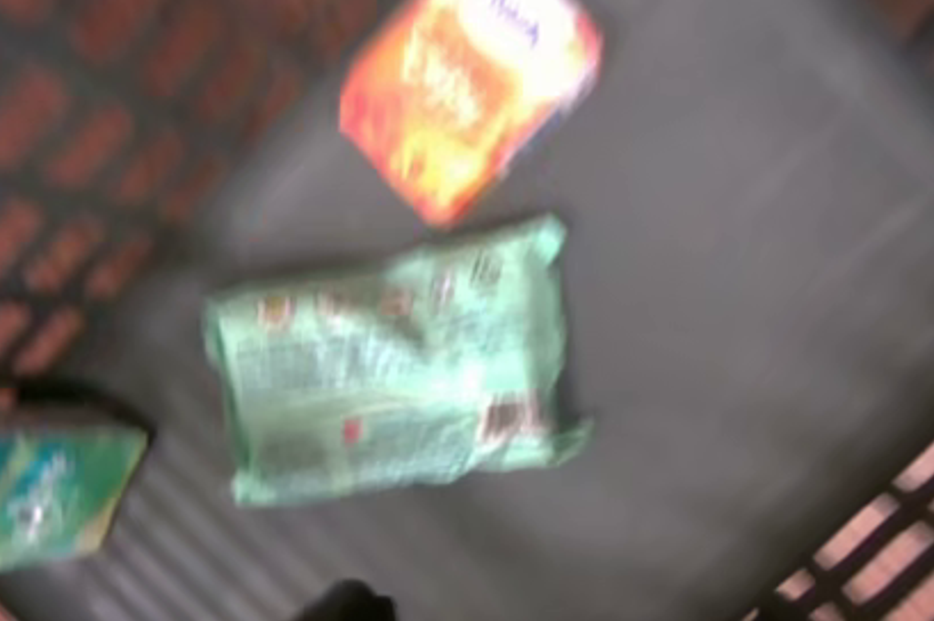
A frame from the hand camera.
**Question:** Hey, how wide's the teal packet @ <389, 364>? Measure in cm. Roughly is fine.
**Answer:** 8 cm.

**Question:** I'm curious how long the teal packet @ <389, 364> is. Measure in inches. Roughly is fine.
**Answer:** 4 in.

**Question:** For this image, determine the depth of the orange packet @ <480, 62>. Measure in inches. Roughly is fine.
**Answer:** 9 in.

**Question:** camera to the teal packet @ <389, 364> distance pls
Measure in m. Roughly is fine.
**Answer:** 0.24 m.

